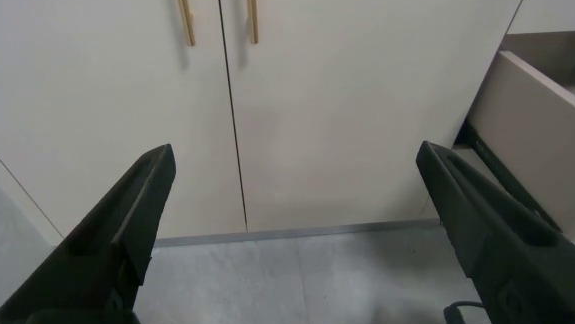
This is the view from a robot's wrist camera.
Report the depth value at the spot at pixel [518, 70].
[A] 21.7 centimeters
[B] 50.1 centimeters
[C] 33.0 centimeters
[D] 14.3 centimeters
B
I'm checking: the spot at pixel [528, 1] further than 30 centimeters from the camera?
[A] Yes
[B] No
A
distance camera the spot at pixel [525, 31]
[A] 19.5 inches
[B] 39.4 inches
A
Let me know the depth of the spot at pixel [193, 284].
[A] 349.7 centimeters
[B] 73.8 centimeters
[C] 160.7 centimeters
B
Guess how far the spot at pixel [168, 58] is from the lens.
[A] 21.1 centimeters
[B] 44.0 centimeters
B
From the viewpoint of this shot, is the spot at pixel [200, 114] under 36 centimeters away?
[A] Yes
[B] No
B
